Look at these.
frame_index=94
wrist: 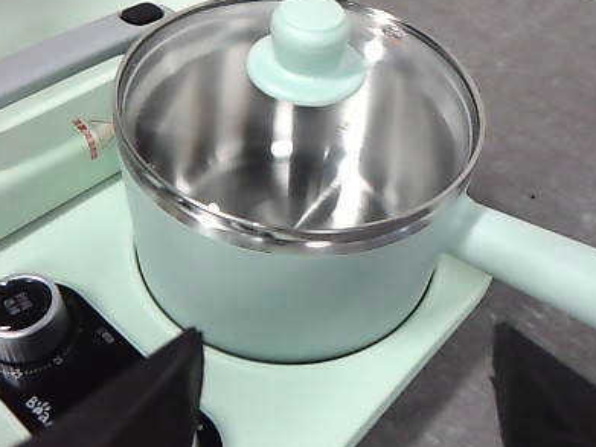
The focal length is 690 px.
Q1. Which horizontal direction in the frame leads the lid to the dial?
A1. Left.

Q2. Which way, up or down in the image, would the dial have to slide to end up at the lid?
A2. Up.

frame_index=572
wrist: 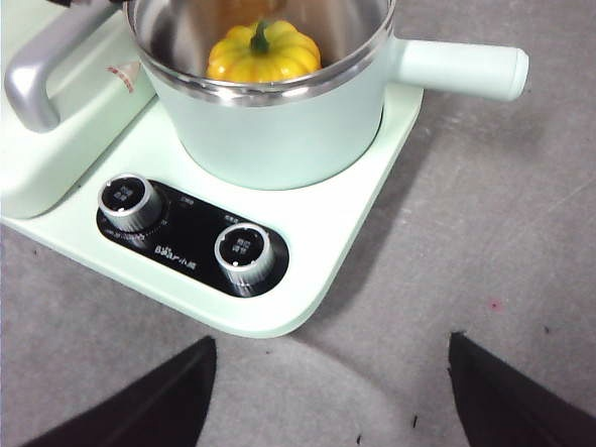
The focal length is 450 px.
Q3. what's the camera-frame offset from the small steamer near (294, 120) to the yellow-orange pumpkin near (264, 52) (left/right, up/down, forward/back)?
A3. 2.3 cm left; 5.7 cm up; 4.8 cm forward.

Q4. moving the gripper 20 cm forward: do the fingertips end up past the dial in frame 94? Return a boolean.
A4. True

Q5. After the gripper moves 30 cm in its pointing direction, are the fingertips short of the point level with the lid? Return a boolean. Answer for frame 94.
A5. False

